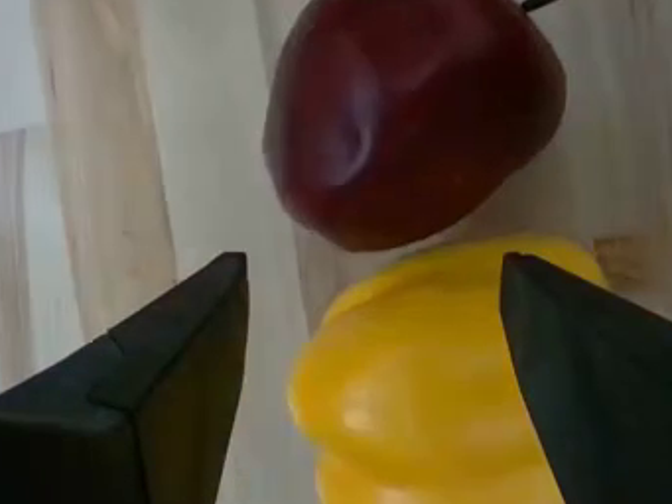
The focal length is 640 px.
Q1. How far does the yellow pepper sit from the gripper fingertips? In cm, please.
A1. 3.8

Q2. how far left or right do the fingers have to go to be in line with the apple
In cm, please.
A2. right by 1.1

Q3. how far is the apple in front of gripper along the direction its pointing
In cm, please.
A3. 3.4

